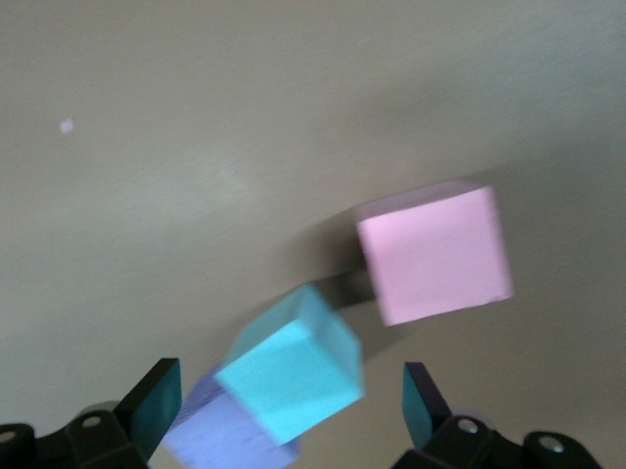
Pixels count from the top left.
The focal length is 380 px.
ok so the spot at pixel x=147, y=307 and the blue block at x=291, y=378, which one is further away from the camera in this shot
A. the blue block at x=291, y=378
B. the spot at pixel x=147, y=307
B
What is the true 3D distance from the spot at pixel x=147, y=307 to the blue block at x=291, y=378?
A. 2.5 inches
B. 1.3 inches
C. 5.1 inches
C
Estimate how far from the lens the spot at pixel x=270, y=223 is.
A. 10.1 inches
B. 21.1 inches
A
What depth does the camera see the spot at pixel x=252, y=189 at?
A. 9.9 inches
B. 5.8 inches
A
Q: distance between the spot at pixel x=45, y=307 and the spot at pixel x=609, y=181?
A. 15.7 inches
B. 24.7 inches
A
